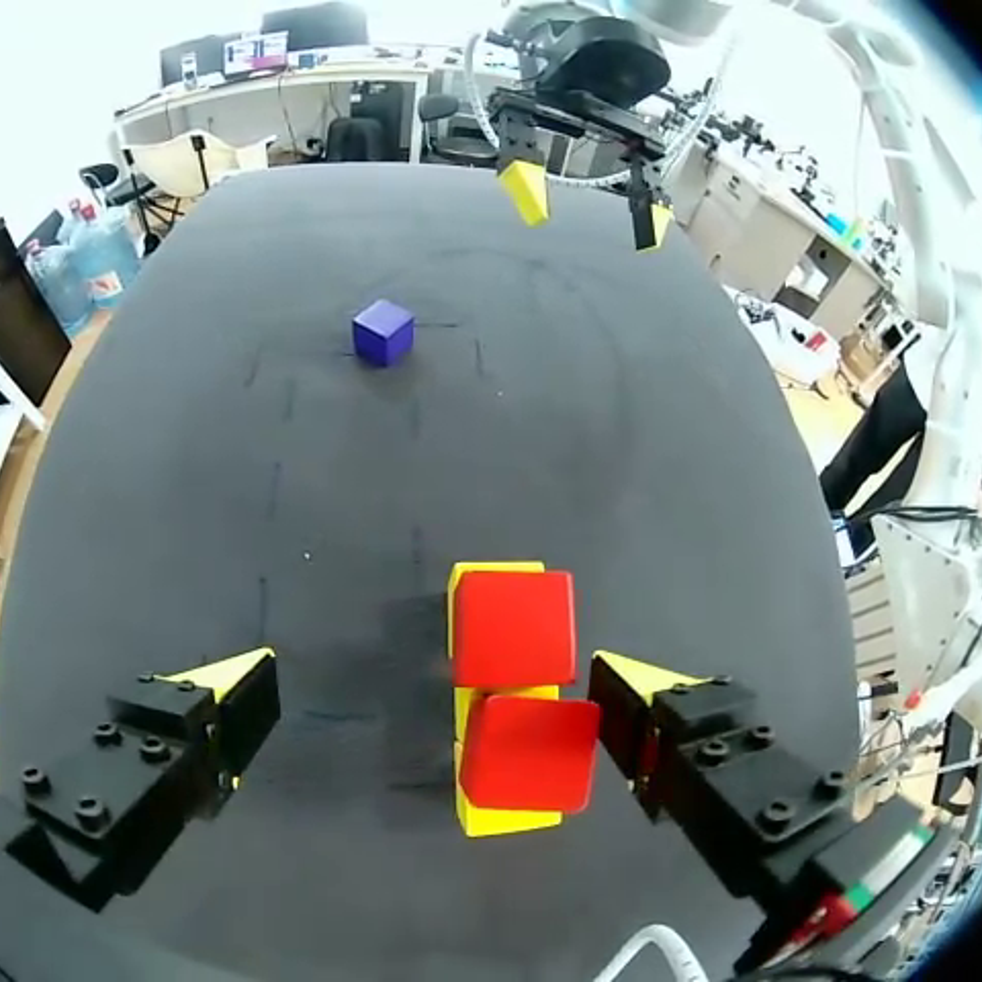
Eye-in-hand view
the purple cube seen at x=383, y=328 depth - 26.5 cm.
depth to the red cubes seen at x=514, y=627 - 10.5 cm.
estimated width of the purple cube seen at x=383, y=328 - 4.2 cm.
